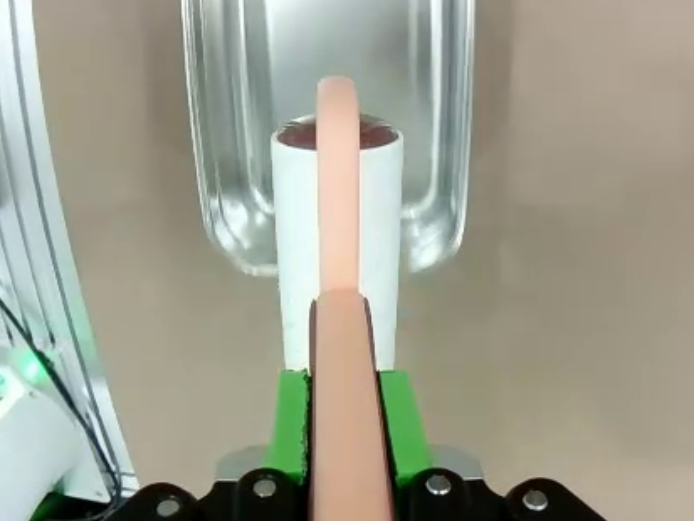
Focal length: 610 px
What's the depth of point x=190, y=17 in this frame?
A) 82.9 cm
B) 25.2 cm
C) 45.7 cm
B
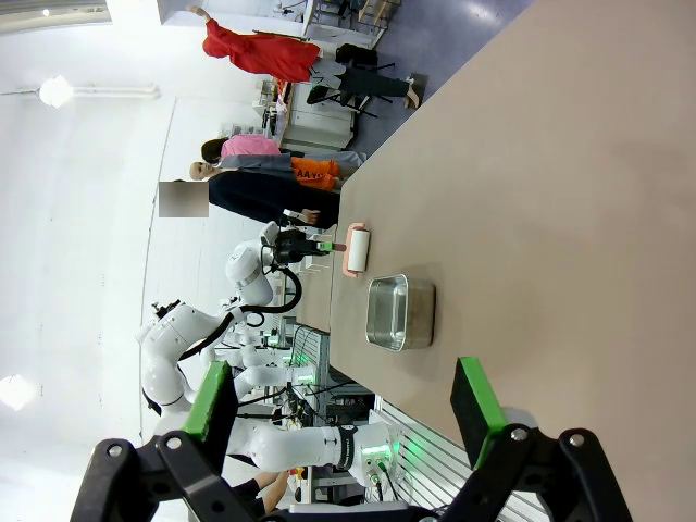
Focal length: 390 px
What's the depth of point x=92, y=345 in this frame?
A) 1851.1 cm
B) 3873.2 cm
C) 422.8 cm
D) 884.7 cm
C
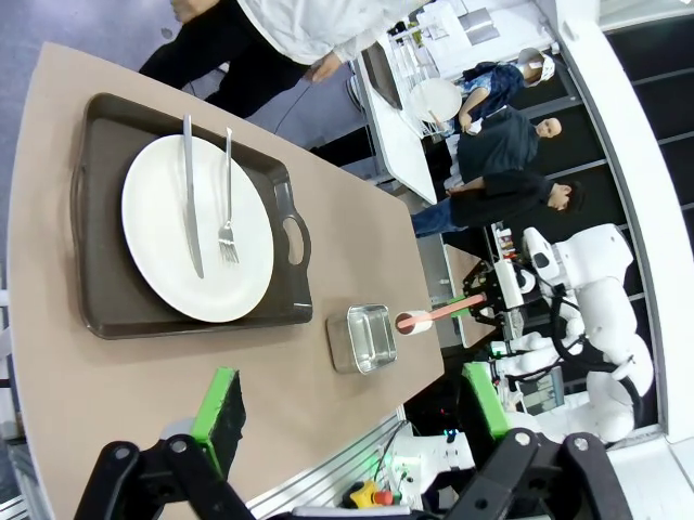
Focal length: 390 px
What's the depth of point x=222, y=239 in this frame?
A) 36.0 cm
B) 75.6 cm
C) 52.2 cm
C
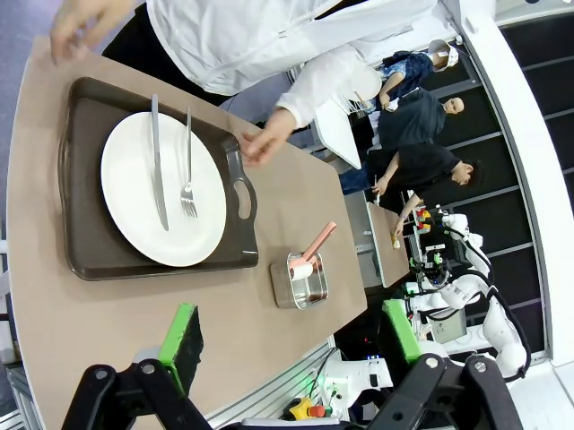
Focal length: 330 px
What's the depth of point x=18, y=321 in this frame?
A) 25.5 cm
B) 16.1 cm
A
